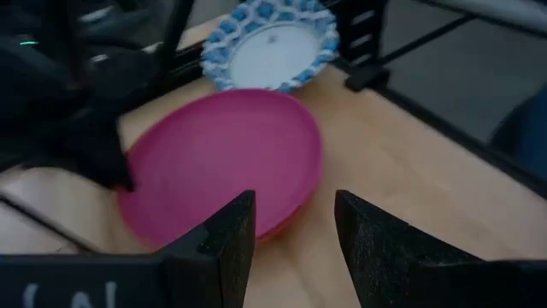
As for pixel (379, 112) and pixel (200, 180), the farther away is pixel (379, 112).
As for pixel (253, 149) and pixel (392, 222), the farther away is pixel (253, 149).
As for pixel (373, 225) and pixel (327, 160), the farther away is pixel (327, 160).
